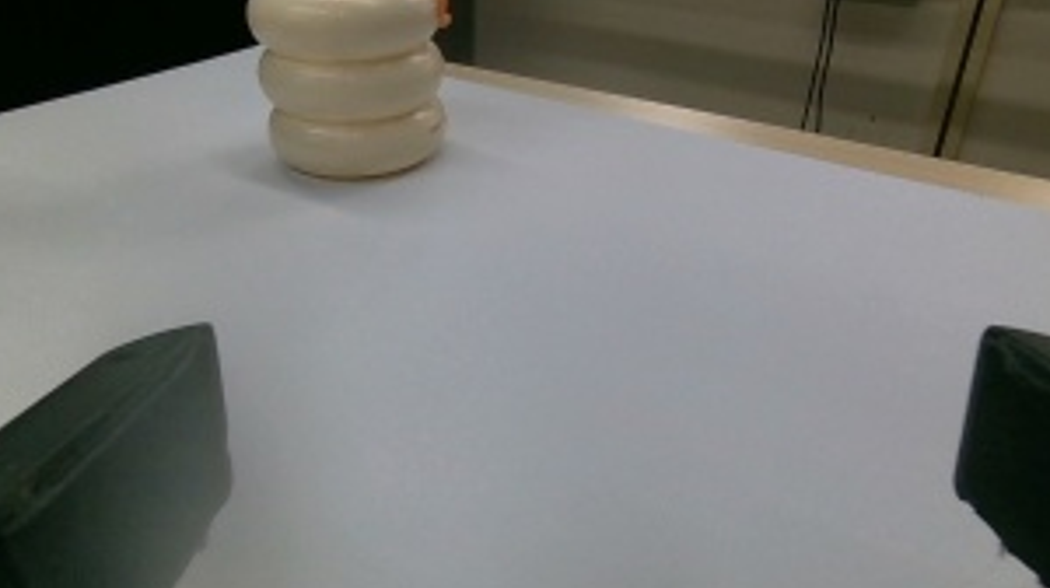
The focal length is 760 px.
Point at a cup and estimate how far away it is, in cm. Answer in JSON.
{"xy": [351, 61], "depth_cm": 38.7}
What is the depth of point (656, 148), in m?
0.461
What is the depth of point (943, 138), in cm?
139.1
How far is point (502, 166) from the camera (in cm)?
43.8
